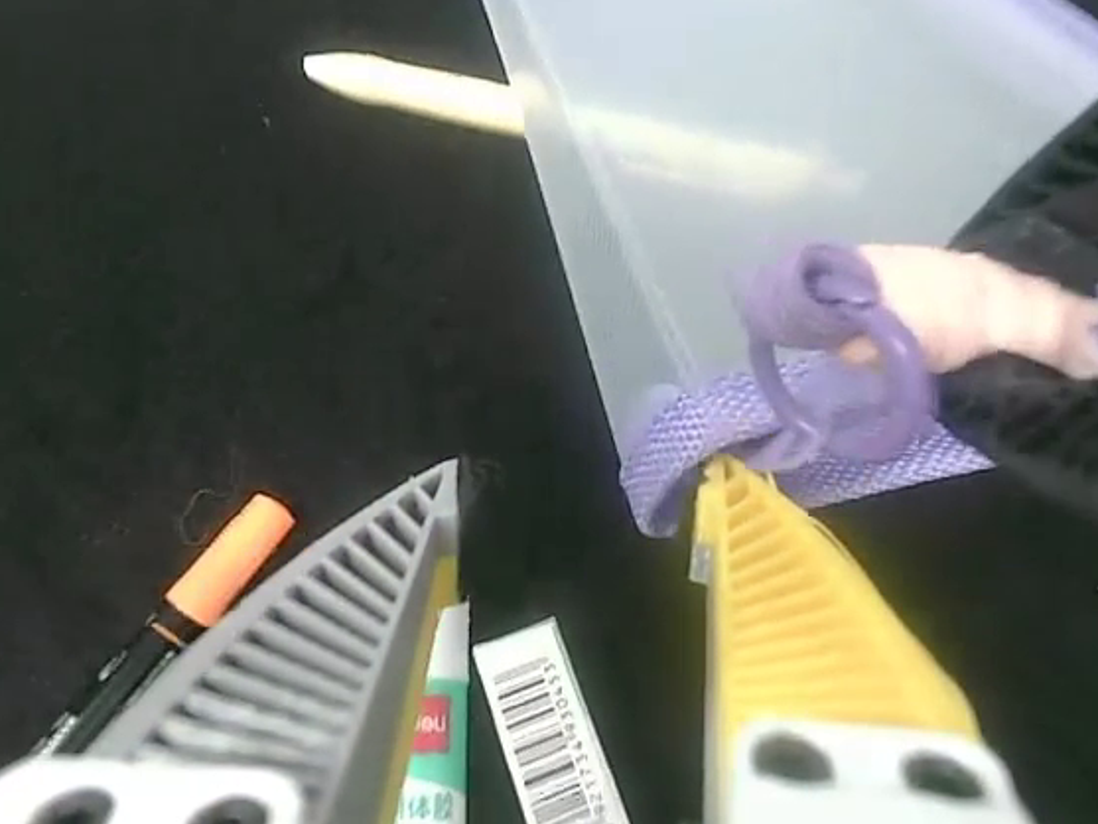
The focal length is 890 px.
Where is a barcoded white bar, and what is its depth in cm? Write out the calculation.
Position in the image: (558, 771)
Edge pixels: (504, 754), (591, 724)
Span in pixels = √((591 - 504)² + (754 - 724)²) = 92 px
True span ≈ 1.5 cm
Distance = focal length × true span / span in pixels = 890 × 1.5 / 92 = 14.5 cm
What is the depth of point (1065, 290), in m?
0.105
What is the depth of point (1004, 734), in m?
0.163
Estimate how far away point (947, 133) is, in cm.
23.3
